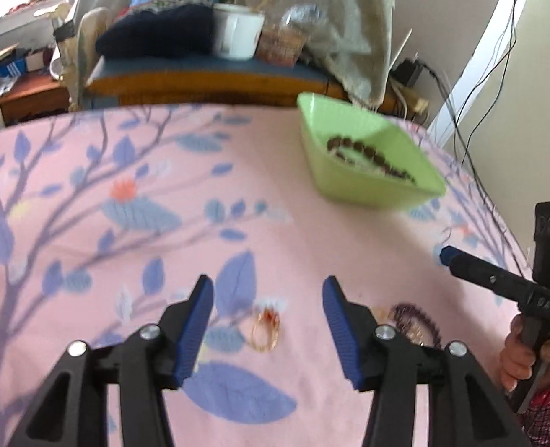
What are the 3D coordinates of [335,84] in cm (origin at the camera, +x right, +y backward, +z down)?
(10.9, -40.0, -24.4)

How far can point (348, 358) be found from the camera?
7.4cm

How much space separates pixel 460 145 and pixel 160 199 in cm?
72.4

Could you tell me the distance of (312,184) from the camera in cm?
26.4

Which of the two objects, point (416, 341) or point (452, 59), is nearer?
point (416, 341)

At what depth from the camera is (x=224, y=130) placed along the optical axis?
28.8cm

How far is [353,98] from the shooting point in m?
0.415

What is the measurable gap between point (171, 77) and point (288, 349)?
1.126 ft

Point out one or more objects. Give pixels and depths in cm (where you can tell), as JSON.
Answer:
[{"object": "purple bead bracelet", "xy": [414, 322]}, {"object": "green bowl", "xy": [368, 192], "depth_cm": 23.9}, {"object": "brown bead bracelet", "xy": [368, 154]}, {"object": "draped grey cloth", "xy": [338, 20], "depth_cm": 33.3}, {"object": "red stone", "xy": [265, 328], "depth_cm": 15.7}, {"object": "white mug", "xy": [238, 37], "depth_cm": 31.3}]

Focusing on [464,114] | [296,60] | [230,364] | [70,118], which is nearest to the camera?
[230,364]

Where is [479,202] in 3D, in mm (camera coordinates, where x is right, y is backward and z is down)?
(406, -392, -41)

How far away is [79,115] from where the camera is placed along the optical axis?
230 millimetres

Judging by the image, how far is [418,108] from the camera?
0.484m

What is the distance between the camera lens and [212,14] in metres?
0.279

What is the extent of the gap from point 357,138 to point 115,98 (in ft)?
1.148

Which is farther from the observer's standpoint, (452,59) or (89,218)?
(452,59)

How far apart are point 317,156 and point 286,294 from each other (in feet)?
0.420

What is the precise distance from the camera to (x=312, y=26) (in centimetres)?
35.9
